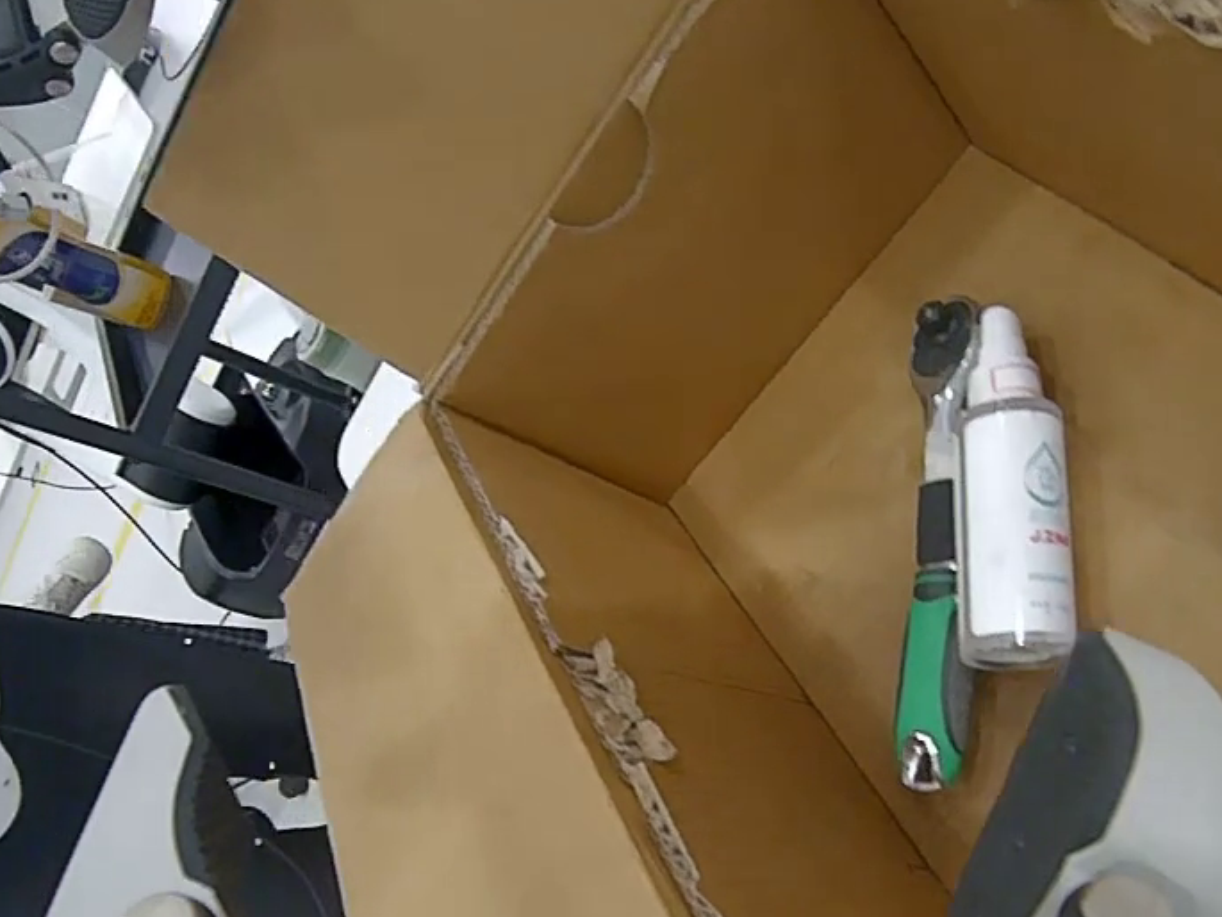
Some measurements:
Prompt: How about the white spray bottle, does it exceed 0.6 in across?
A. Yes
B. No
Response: A.

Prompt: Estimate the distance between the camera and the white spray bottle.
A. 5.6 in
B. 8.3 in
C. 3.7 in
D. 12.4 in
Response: D.

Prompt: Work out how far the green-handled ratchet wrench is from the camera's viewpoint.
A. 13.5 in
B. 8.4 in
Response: A.

